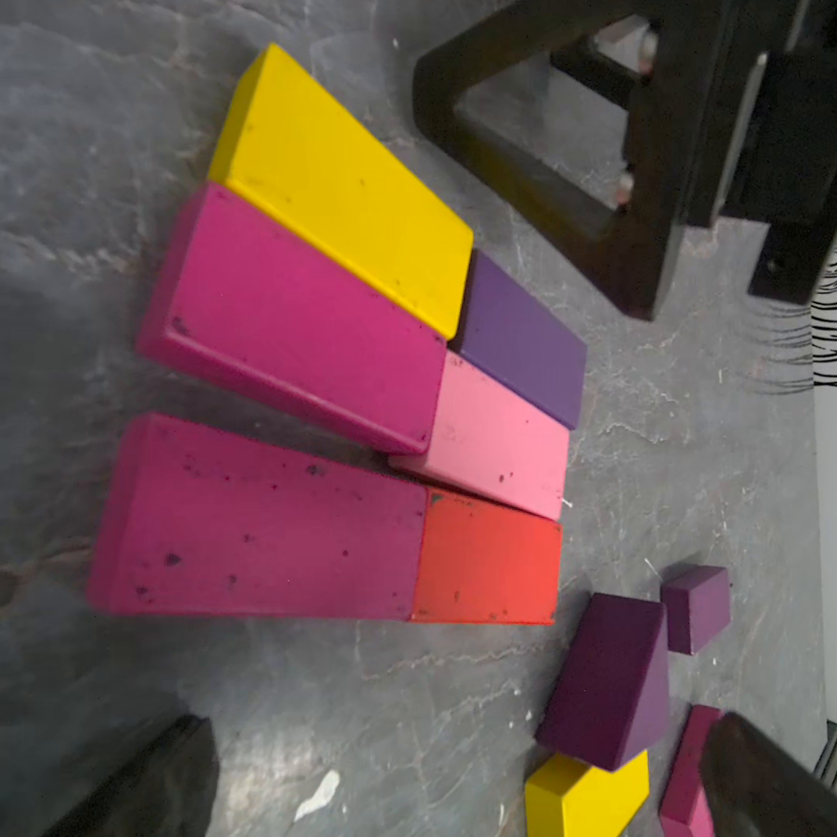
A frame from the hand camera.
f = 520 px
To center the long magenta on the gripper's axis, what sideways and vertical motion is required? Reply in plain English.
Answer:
For the TCP to aim directly at the long magenta, the required in-plane correction is 1.3 inches to the left and 1.3 inches up.
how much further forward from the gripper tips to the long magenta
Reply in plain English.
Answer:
Measured along the approach axis, the fingertips are short of the long magenta by 0.5 inches.
